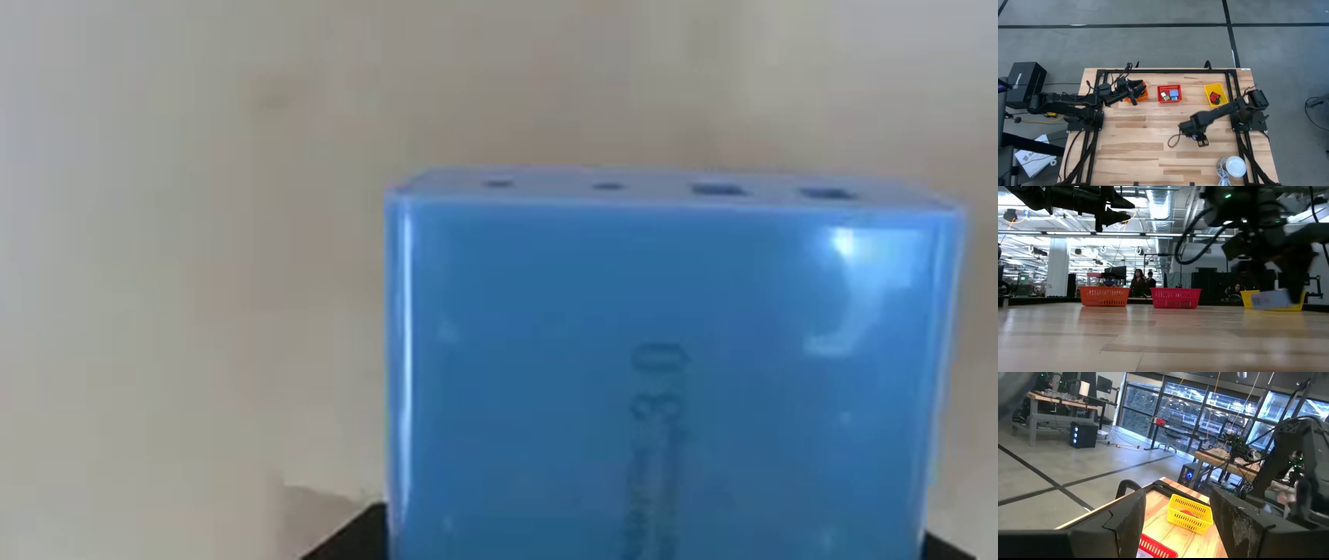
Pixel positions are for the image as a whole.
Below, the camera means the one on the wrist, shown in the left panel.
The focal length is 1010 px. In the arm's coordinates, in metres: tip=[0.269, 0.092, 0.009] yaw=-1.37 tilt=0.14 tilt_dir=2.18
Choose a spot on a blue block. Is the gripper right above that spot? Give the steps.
Blue block: pixel (662, 499)
Going straight down, the gripper lands at: (630, 546)
Error right in the image ≈ 0.003 m
Error up in the image ≈ 0.019 m
Image right, in the arm's axes = (cos(yaw), sin(yaw)) = (cos(-1.37), sin(-1.37)) = (0.199, -0.980)
Image up, in the arm's axes = (-sin(yaw), cos(yaw)) = (0.980, 0.199)
Move = error right · image right + error up · image up = 0.003 · (0.199, -0.980) + 0.019 · (0.980, 0.199) = (0.019, 0.001) m
Target = tip + move = (0.269, 0.092) + (0.019, 0.001) = (0.288, 0.093) m
Length of the move = √(0.019² + 0.001²) = 0.019 m
Lined up (within 0.02 m)? 0.019 < 0.02, so yes
